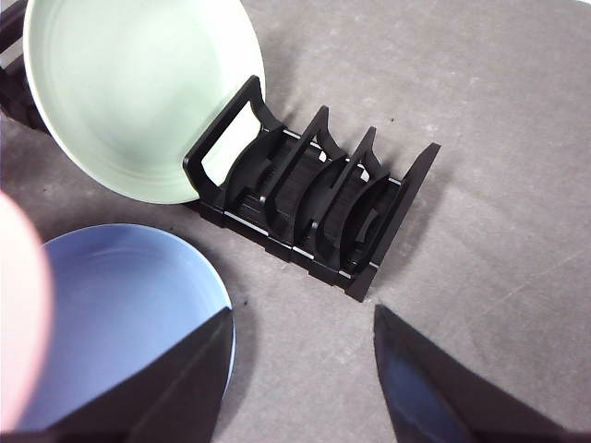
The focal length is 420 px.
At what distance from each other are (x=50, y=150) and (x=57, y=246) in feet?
0.428

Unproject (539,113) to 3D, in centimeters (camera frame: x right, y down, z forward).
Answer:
(24.7, -11.2, 43.6)

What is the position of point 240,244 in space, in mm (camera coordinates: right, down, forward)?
(-55, 21, 366)

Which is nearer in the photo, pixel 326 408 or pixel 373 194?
pixel 326 408

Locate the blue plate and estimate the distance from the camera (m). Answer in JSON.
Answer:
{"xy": [112, 315], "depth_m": 0.329}

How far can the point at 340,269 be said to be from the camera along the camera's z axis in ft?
1.090

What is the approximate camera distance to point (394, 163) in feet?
1.332

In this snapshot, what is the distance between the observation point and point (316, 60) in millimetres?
466

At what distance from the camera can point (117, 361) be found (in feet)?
1.031

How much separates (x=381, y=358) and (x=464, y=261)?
278mm

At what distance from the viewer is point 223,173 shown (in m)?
0.378

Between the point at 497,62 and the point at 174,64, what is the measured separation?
1.143 ft

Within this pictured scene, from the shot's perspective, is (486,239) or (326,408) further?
(486,239)

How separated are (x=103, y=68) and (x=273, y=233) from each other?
17.6cm

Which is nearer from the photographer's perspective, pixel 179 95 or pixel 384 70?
pixel 179 95

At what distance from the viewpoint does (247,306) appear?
1.120 feet

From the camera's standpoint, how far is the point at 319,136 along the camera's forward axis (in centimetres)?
35.9

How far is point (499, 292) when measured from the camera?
349 mm
